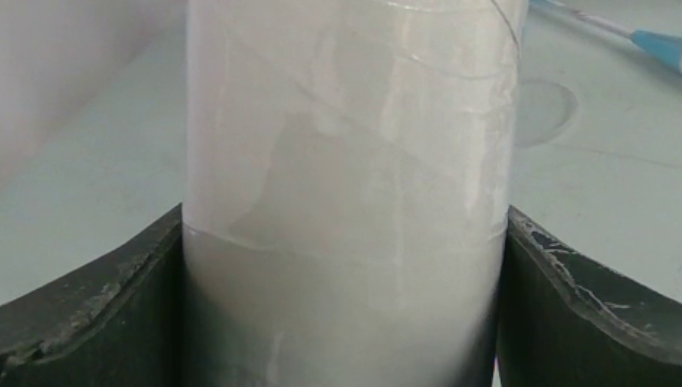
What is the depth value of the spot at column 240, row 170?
~0.093 m

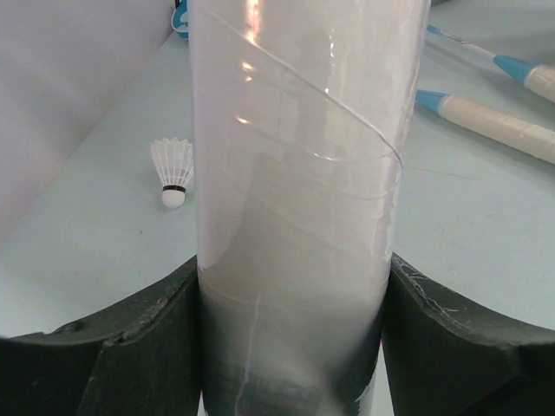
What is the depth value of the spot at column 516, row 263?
~0.285 m

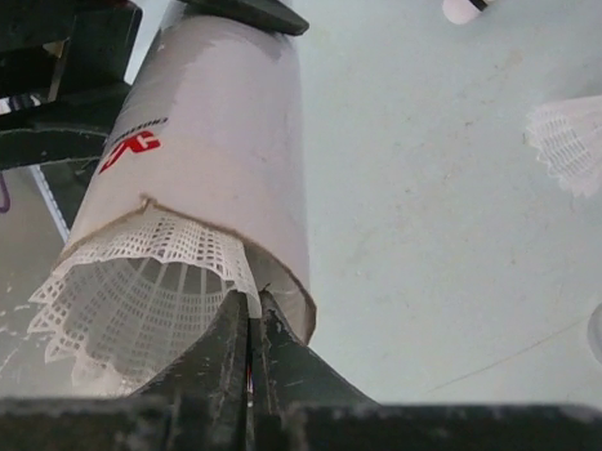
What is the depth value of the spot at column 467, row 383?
~0.403 m

